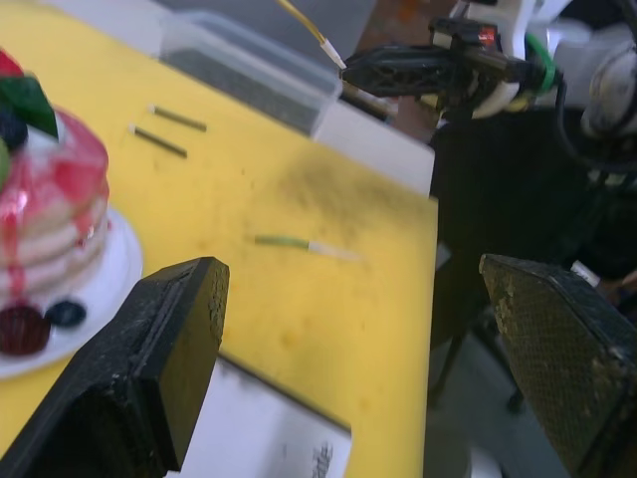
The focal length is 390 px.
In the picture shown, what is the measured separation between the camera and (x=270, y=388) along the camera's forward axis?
0.182 metres

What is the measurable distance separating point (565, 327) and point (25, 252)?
0.542 feet

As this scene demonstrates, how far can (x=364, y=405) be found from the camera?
0.204m

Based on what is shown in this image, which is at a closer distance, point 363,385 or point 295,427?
point 295,427

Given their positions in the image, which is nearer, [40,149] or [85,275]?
[40,149]

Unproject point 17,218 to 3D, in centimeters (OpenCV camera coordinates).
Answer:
(-10.3, -0.7, 13.1)

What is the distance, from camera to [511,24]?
0.247 m

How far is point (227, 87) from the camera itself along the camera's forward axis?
436 millimetres

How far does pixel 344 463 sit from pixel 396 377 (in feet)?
0.225

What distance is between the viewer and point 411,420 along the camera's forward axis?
20.8 cm

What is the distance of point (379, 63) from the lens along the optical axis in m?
0.236

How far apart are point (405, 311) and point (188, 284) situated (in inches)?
8.67

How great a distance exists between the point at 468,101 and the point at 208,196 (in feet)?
0.624

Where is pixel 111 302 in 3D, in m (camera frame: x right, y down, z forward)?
(-0.095, 0.028, 0.177)

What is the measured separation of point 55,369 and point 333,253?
0.183 m

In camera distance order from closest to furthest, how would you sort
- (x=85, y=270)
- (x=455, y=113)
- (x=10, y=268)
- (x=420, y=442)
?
(x=10, y=268) → (x=85, y=270) → (x=420, y=442) → (x=455, y=113)

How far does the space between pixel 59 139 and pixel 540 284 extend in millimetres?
170

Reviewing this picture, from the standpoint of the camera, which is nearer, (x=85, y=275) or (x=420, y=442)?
(x=85, y=275)

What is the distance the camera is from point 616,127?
286 millimetres

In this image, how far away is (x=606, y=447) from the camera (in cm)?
6.0

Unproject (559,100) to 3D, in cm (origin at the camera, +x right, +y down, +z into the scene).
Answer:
(17.3, -10.2, 28.3)

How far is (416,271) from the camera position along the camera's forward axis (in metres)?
0.318

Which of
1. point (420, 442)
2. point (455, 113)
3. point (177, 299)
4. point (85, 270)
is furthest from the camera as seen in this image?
point (455, 113)
